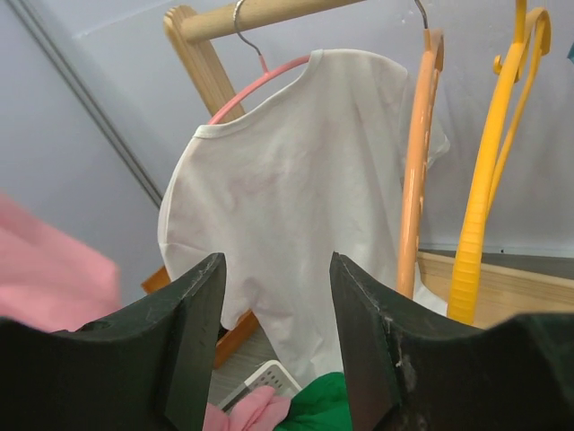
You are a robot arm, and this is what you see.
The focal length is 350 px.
If grasping right here misses the wooden rod at (208, 26), should the retry be further to the right or left in the camera view? -> Left
When the gripper slides sideways to push the wooden rod at (208, 26), which side of the gripper trails, left or right, from the camera's view? -> Right
